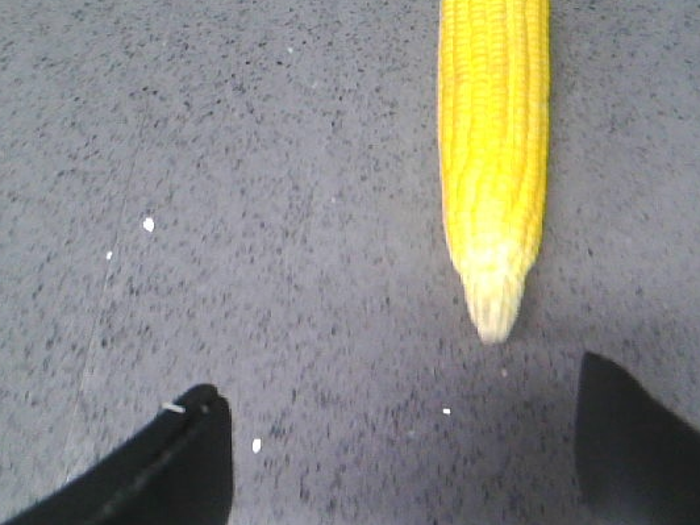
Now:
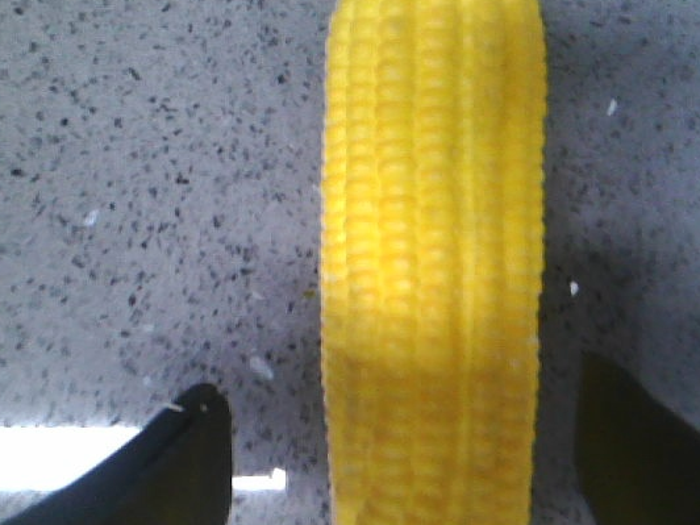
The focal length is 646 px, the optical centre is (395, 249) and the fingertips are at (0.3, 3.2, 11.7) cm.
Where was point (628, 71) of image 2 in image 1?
[595, 30]
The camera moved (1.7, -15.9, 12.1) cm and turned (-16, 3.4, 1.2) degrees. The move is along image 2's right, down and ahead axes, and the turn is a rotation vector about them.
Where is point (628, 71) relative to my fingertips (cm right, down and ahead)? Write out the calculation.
Same point in image 1: (595, 30)
Lens distortion: small
Corrected for the turn = (595, 30) rotated by (16, -3.4, -1.2) degrees = (573, -197)
Parallax in y = -197 - 71 = -268 px
Pixels from centre = -197 - 249 = -446 px
Depth = (focal length * move down - pixels from centre * move ahead) / parallax = (646 * (-15.9) - (-446) * 12.1) / (-268) = (-10271.4 - (-5396.6)) / (-268) = -4874.8 / (-268) = 18.2 cm
Right of the camera = (x - centre x) * depth / focal length = (628 - 395) * 18.2 / 646 = 6.6 cm
Down from the camera = (y - centre y) * depth / focal length = (71 - 249) * 18.2 / 646 = -5.0 cm
Offset = (right, down, depth) - fingertips = (6.6, -5.0, 18.2) - (0.3, 3.2, 11.7) = (6.3, -8.2, 6.5) cm
Between the fingers? no
